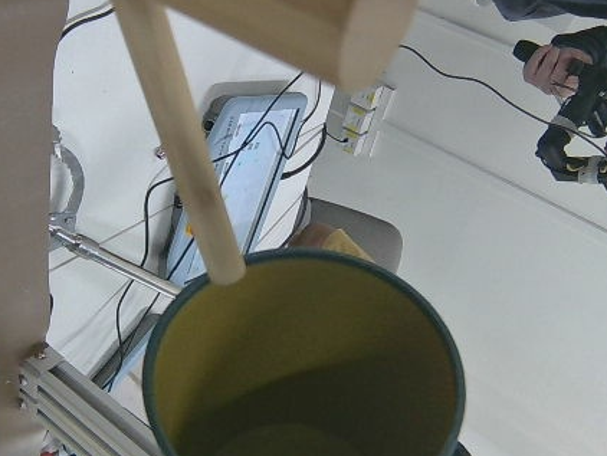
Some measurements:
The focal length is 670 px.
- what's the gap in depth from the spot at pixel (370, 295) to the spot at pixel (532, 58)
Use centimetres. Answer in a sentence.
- Along the optical axis, the spot at pixel (532, 58) is offset behind the spot at pixel (370, 295) by 89 centimeters.
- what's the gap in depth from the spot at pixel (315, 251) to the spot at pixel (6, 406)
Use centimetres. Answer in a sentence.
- Along the optical axis, the spot at pixel (6, 406) is offset behind the spot at pixel (315, 251) by 40 centimeters.
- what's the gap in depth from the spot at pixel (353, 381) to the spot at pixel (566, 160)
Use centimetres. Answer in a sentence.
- Along the optical axis, the spot at pixel (566, 160) is offset behind the spot at pixel (353, 381) by 77 centimeters.
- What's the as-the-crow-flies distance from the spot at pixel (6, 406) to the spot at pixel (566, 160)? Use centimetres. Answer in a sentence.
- The distance of the spot at pixel (6, 406) from the spot at pixel (566, 160) is about 78 centimeters.
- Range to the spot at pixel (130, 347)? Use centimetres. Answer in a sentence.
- The spot at pixel (130, 347) sits 92 centimeters from the camera.
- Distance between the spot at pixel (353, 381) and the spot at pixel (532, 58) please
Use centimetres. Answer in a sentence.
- The real-world distance between the spot at pixel (353, 381) and the spot at pixel (532, 58) is approximately 98 centimeters.
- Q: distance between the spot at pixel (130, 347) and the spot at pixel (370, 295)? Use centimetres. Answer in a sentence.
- Taking depth into account, the spot at pixel (130, 347) and the spot at pixel (370, 295) are 81 centimeters apart.
